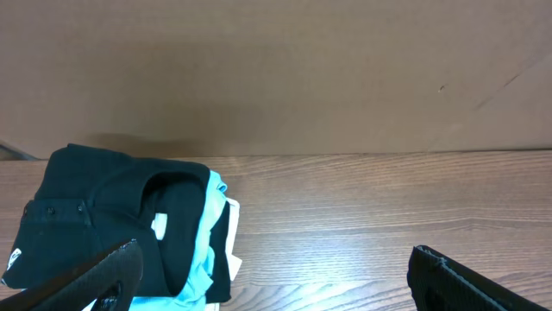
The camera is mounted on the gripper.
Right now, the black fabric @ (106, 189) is thirty-one centimetres from the gripper tips.
